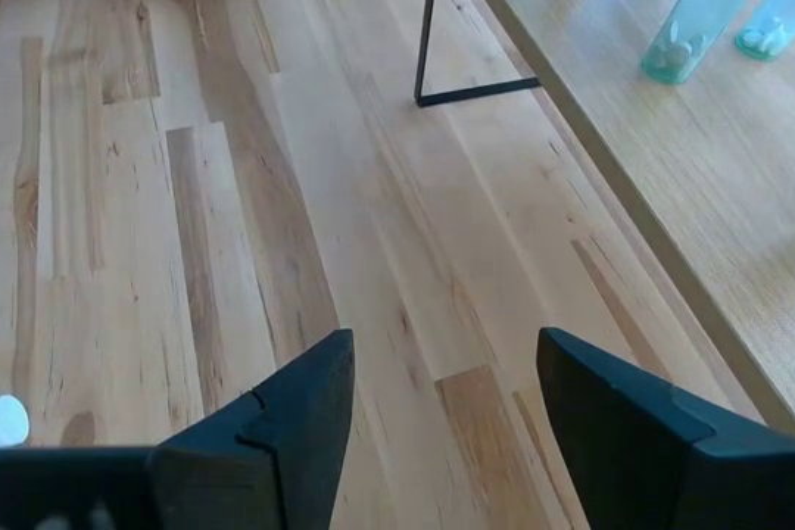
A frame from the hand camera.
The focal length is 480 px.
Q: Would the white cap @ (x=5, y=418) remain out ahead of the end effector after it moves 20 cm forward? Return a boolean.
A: false
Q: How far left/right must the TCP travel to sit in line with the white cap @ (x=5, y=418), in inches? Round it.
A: left by 9 in
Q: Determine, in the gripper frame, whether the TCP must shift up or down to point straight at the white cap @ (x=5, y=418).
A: down
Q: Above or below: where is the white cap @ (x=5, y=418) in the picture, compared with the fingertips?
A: below
